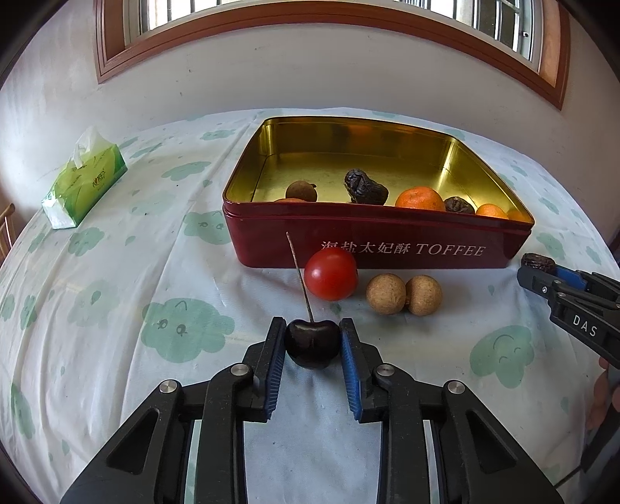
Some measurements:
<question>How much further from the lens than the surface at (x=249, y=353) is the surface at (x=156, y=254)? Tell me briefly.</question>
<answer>About 7.5 centimetres further away.</answer>
